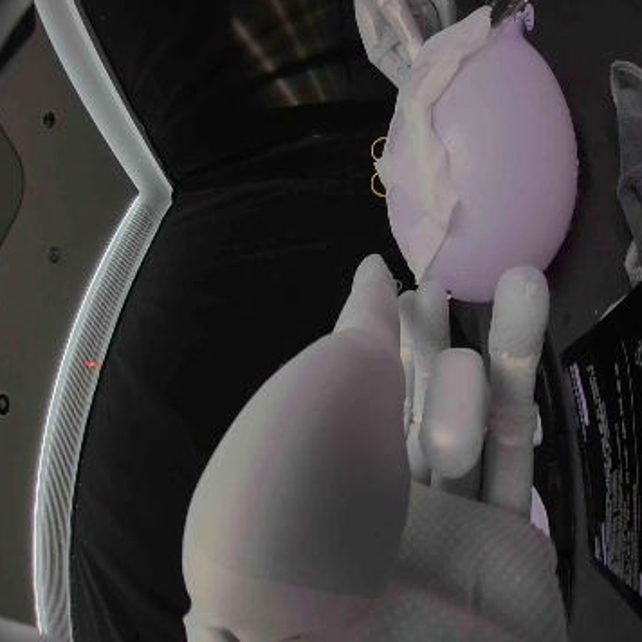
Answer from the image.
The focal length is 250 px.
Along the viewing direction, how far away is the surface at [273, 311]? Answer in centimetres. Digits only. 77
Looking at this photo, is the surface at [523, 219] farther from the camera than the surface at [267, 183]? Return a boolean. False
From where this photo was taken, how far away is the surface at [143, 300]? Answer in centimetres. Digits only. 98
